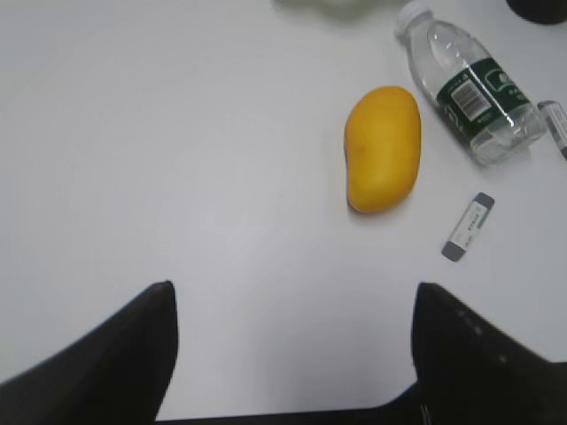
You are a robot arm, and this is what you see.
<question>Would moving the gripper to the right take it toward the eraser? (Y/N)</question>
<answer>Y</answer>
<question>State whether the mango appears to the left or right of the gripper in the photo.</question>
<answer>Right</answer>
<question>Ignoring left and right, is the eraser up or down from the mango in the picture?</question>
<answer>Down</answer>
